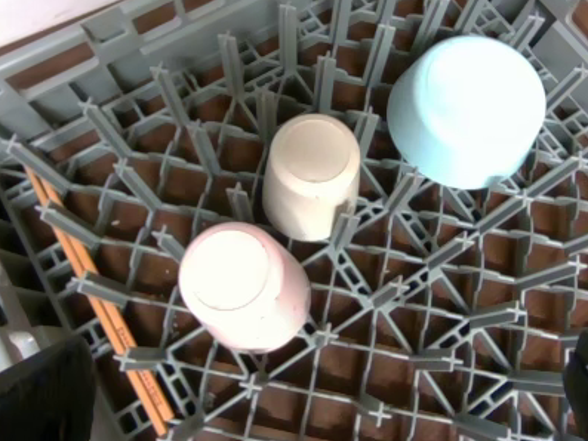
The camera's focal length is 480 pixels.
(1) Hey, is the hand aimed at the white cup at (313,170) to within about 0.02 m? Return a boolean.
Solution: false
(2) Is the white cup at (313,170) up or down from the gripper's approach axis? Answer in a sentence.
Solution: Go down.
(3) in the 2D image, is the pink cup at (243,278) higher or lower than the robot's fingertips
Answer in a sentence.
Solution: In the 2D image, the pink cup at (243,278) appears higher than the robot's fingertips.
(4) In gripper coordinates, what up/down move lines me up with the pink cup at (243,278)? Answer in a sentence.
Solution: Move the gripper 0.071 m down.
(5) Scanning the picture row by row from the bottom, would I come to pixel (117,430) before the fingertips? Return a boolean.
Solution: True.
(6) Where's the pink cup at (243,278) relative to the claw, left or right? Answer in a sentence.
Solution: The answer is left.
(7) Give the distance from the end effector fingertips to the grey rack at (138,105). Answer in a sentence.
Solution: The fingertips are 0.374 m from the grey rack.
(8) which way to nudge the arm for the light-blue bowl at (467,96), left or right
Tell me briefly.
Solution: Easy: right.
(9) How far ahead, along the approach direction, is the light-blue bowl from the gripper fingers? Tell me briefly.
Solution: Approximately 0.265 m.
